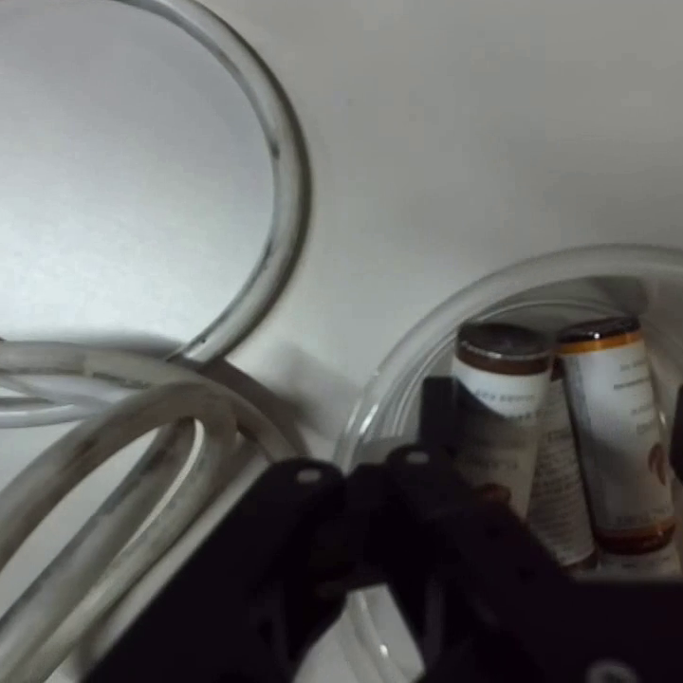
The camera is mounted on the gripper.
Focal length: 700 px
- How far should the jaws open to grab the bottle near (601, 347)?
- Probably around 21 mm.
